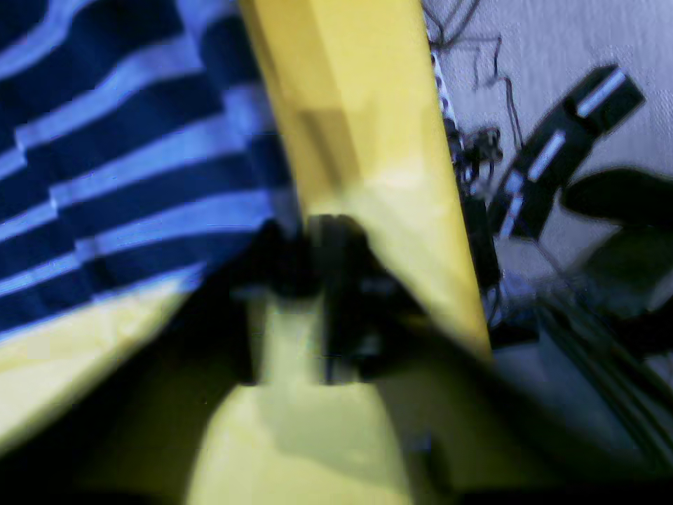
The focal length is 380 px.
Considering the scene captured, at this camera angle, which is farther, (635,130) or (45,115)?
(635,130)

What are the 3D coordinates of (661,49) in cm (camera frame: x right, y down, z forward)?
(65.9, -41.4, 82.6)

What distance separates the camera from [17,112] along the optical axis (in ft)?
0.435

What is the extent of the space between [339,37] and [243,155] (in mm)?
52

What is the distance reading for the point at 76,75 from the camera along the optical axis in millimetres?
126

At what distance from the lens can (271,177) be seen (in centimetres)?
13.0

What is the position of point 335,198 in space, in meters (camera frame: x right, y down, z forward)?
(-0.001, -0.021, 0.151)

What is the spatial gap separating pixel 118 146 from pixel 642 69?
1060mm

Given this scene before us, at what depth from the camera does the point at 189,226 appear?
0.140m

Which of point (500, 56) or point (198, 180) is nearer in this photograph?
point (198, 180)

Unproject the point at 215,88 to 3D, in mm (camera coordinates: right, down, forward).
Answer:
(-40, -54, 122)

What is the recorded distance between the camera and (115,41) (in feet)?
0.394

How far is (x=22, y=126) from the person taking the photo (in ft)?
0.440

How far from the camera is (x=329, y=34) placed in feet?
0.426

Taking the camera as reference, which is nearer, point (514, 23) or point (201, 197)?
point (201, 197)

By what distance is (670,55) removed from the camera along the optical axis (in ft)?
2.722

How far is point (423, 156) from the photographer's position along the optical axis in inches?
5.73

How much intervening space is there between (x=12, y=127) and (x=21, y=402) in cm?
15.7

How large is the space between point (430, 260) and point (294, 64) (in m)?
0.091

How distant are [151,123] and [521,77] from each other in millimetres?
919
